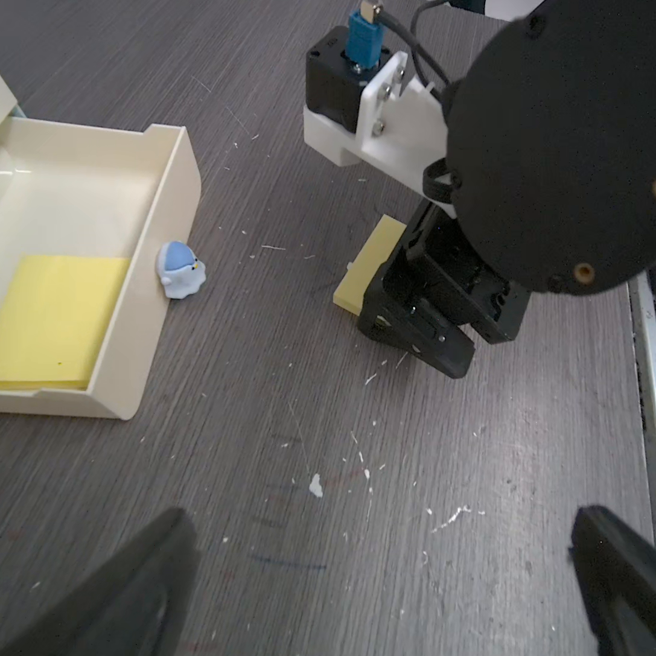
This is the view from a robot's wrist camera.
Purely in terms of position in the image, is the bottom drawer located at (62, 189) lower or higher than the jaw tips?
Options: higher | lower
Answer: higher
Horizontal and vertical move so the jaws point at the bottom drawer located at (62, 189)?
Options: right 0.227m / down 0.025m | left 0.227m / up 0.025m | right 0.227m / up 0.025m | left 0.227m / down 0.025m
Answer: left 0.227m / up 0.025m
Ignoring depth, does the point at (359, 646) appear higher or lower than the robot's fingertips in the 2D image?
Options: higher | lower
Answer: lower
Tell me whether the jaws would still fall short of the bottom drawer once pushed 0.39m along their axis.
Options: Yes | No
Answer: No
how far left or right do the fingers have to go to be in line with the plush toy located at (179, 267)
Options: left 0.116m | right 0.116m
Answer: left 0.116m
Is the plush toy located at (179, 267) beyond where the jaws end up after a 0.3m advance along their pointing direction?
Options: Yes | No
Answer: No
